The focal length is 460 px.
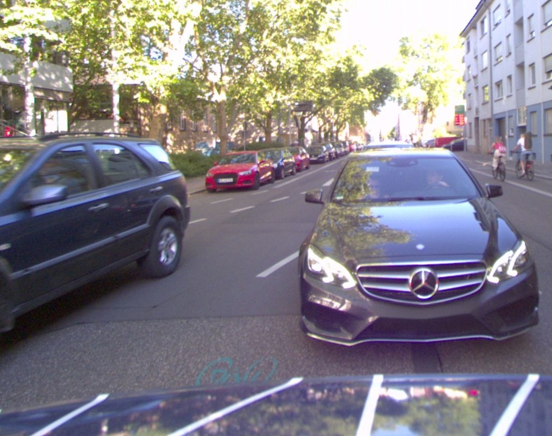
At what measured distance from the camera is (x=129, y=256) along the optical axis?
5.41 metres

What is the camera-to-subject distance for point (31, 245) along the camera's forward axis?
13.7ft

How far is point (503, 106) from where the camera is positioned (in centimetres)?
2949

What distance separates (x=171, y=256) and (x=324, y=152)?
3019 centimetres

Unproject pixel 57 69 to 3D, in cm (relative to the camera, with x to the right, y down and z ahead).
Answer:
(-1389, -1008, 3327)

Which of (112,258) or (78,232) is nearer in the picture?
(78,232)

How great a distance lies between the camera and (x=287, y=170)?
22.3 metres

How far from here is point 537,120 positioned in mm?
22881

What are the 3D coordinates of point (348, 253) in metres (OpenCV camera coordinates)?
(0.57, 0.26, 3.44)

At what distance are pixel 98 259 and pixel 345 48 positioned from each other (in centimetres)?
3405

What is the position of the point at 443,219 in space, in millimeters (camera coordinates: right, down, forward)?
(1648, 22, 4287)

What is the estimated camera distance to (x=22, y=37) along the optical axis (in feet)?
42.1

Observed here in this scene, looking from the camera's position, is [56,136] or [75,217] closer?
[75,217]

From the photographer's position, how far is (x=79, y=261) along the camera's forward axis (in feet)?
15.3

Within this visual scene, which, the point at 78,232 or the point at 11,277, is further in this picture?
the point at 78,232

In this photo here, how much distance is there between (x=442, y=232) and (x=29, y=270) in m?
3.25

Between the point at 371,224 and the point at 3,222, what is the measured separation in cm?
285

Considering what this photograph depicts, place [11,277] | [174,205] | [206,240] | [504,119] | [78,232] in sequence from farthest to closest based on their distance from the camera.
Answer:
[504,119]
[206,240]
[174,205]
[78,232]
[11,277]

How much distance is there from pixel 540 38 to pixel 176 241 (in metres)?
23.4

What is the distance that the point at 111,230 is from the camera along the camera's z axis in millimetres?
5016

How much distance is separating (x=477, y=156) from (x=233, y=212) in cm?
3010

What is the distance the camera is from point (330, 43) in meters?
33.7

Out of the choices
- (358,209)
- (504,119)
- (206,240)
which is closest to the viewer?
(358,209)
